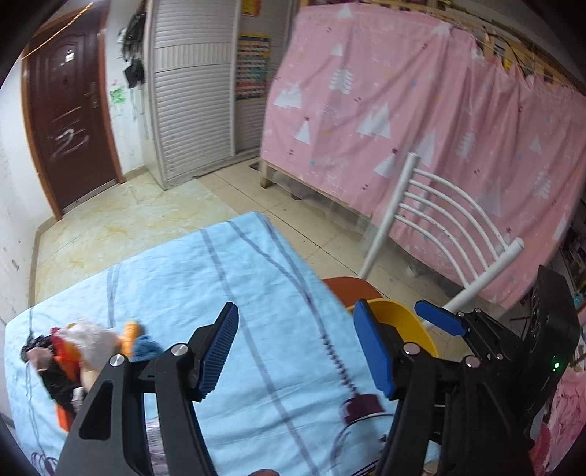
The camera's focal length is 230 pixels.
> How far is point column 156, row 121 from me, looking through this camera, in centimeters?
Roughly 124.8 centimeters.
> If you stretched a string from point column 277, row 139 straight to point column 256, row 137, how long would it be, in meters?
Roughly 0.849 meters in a straight line.
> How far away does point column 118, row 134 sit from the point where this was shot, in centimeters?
Roughly 144.3 centimeters.
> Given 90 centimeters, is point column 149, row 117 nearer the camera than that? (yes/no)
no
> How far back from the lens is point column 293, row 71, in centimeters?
Roughly 114.4 centimeters.
